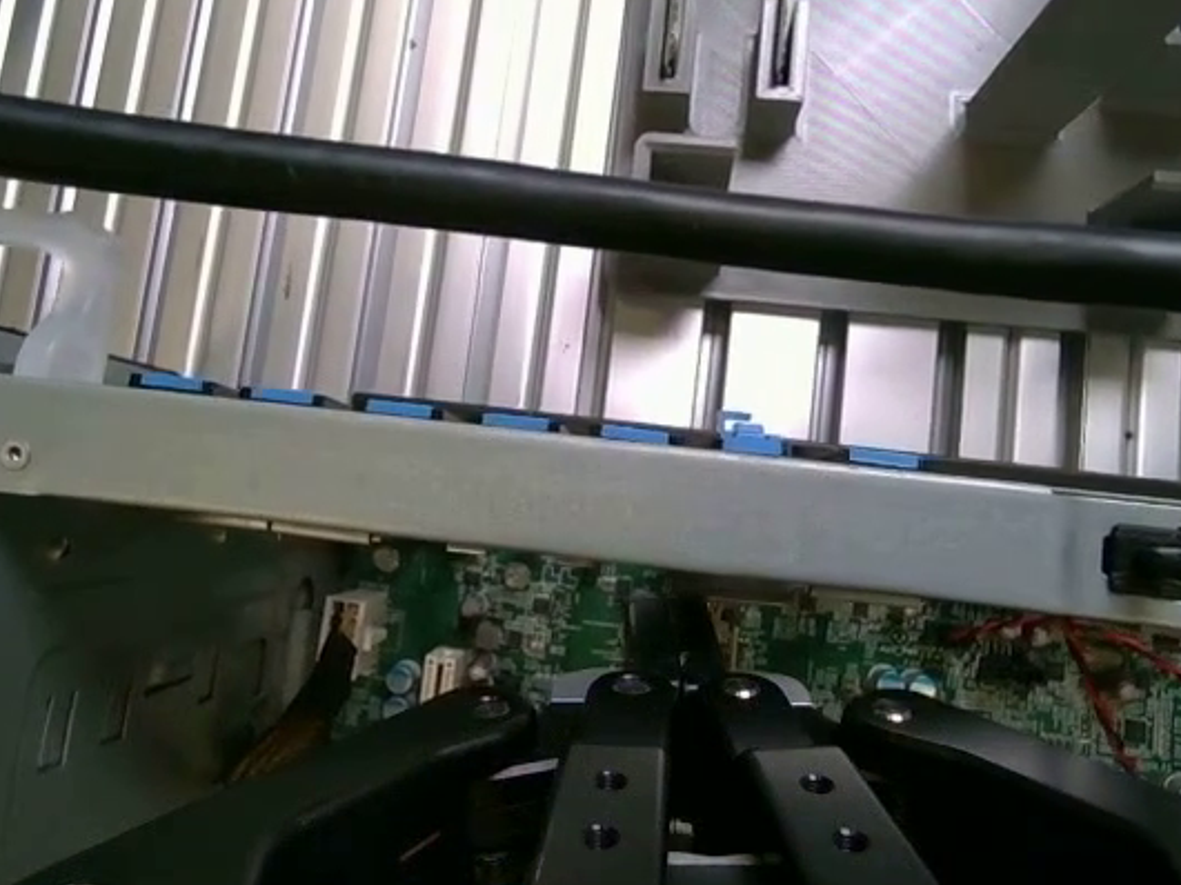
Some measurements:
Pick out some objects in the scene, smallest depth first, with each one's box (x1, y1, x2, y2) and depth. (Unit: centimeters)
1. blue plastic clip: [850, 447, 923, 471]; 14.0 cm
2. blue plastic clip: [136, 371, 211, 394]; 14.9 cm
3. blue plastic clip: [718, 411, 787, 456]; 15.6 cm
4. red wire: [1063, 620, 1137, 774]; 25.7 cm

